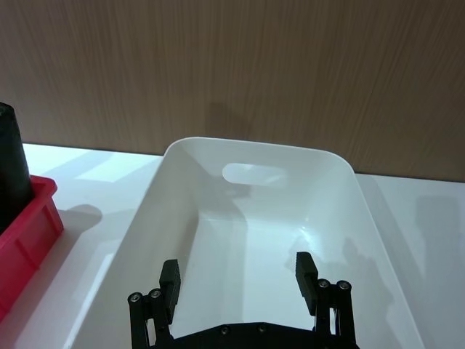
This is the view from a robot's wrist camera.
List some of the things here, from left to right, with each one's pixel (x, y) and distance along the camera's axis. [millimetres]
1. red plastic bin: [25, 243], 283 mm
2. white plastic bin: [235, 217], 376 mm

